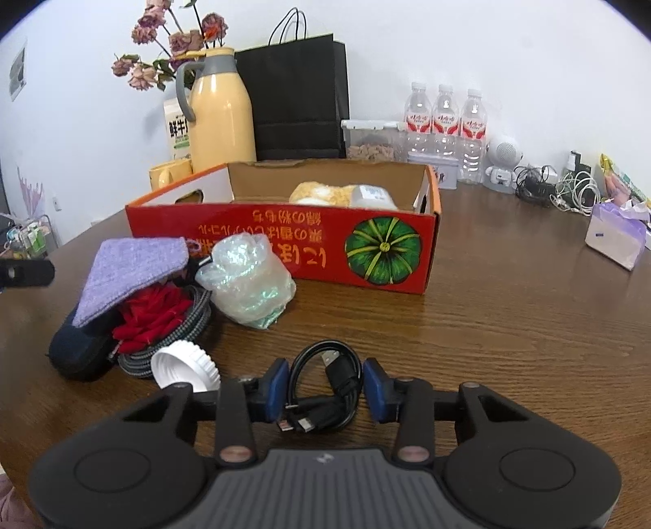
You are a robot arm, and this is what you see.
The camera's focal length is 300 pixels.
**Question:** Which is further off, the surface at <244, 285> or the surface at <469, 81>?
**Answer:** The surface at <469, 81>

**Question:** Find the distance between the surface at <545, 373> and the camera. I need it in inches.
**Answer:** About 6.4 inches

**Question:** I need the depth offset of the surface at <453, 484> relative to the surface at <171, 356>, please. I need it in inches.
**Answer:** About -4.0 inches

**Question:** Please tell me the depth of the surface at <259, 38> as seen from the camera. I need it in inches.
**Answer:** About 22.0 inches

